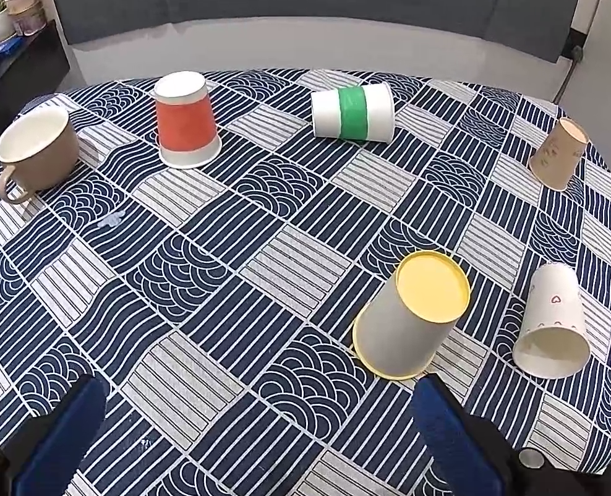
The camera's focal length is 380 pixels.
> Of the two, the red cup and the spot at pixel (501, 399), which is closest to the camera?
The spot at pixel (501, 399)
> Tell me if the blue-and-white patterned cloth at (195, 271) is nearer to the camera than 0.8 m. Reply YES or NO.
YES
> Distance of the spot at pixel (329, 158) from the lens in m? Roughly is fine.
0.43 m
> between the spot at pixel (229, 387) and the brown mug which is further from camera
The brown mug
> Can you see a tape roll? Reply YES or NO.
NO
